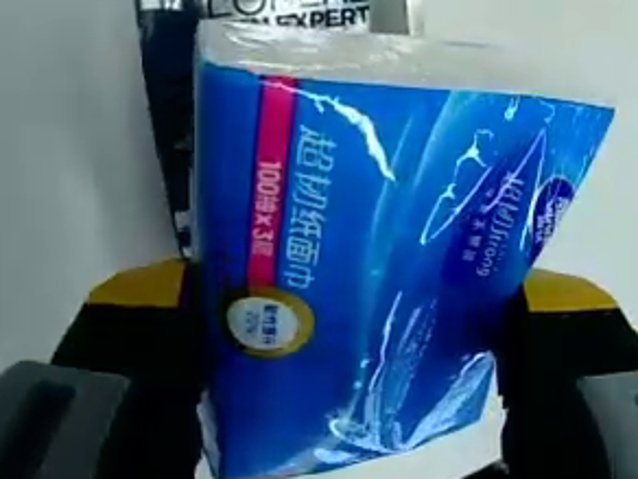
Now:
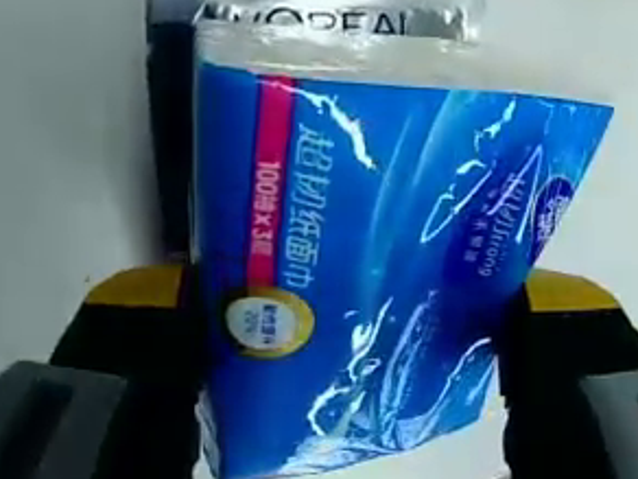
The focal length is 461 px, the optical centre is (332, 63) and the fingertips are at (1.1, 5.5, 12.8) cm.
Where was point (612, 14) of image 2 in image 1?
out of view
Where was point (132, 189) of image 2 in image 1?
[131, 187]
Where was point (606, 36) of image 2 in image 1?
out of view
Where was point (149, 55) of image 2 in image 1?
[142, 50]
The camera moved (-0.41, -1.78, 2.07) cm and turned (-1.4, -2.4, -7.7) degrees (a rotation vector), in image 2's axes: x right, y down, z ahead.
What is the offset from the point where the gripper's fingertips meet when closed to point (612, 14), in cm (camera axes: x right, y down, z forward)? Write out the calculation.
Match in image 1: out of view, so can't triangulate
Estimated depth ≈ 19.4 cm
Right of the camera ≈ 13.7 cm
Down from the camera ≈ -2.4 cm
From the fingertips = (right, down, depth) − fingertips = (13.7, -2.4, 19.4) − (1.1, 5.5, 12.8) = (12.6, -7.9, 6.6) cm
Between the fingers? no
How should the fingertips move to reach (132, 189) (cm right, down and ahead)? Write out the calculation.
Match in image 1: (131, 187)
Lens distortion: too large to triangulate
Estimated depth ≈ 14.5 cm
Right of the camera ≈ -6.9 cm
Down from the camera ≈ 4.4 cm
From the fingertips = (right, down, depth) − fingertips = (-6.9, 4.4, 14.5) − (1.1, 5.5, 12.8) = (-8.0, -1.1, 1.7) cm
Between the fingers? no
